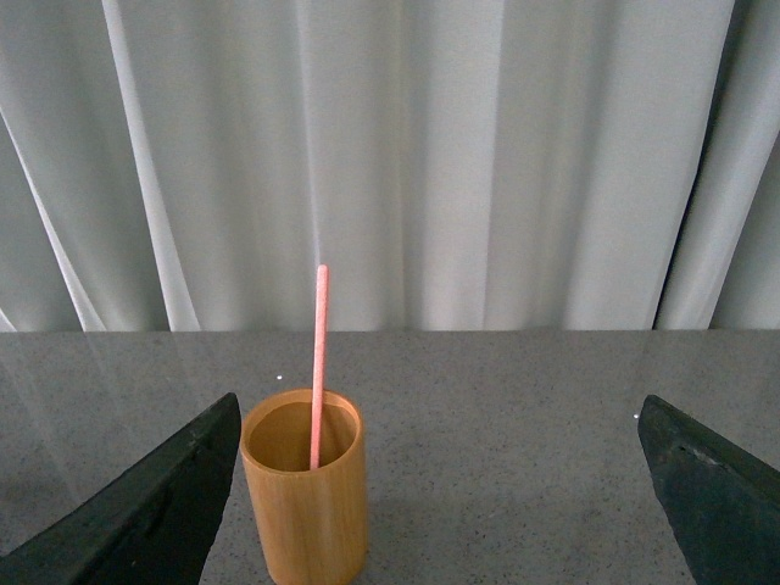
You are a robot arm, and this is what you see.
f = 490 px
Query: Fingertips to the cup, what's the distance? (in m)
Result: The distance from the fingertips to the cup is 0.235 meters.
